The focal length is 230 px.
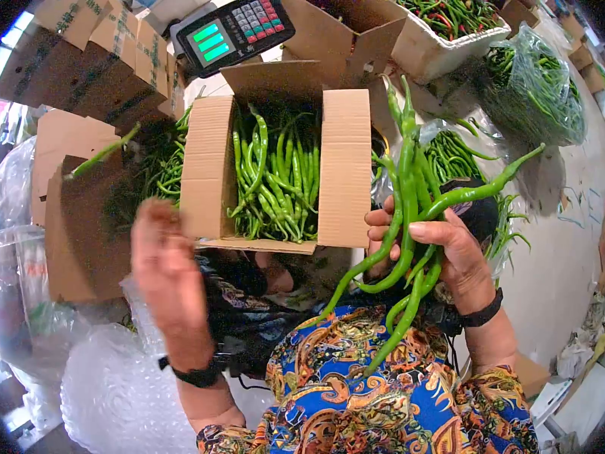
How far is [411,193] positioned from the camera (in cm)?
20.8

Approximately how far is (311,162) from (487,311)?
395 millimetres

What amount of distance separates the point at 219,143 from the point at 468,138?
76.1 cm

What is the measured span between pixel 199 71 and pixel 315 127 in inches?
11.83

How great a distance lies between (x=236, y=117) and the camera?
409 millimetres

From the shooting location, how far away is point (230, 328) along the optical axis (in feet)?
1.068

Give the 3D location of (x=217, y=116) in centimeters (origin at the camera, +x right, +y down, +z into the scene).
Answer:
(-16.6, -21.6, 39.6)

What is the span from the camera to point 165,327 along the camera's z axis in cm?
19.8

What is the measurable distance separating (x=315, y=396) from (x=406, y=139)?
0.310m

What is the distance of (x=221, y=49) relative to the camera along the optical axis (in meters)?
0.376

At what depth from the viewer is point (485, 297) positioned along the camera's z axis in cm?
22.0

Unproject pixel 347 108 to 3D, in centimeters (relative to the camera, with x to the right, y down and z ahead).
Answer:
(7.8, -20.9, 36.7)

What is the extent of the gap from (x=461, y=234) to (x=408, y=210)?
0.062 metres

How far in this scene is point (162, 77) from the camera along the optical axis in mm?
508

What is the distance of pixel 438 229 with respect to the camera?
19.9 centimetres

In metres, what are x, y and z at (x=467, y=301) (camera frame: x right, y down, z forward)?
(0.212, 0.094, 0.231)

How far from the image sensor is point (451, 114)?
24.76 inches
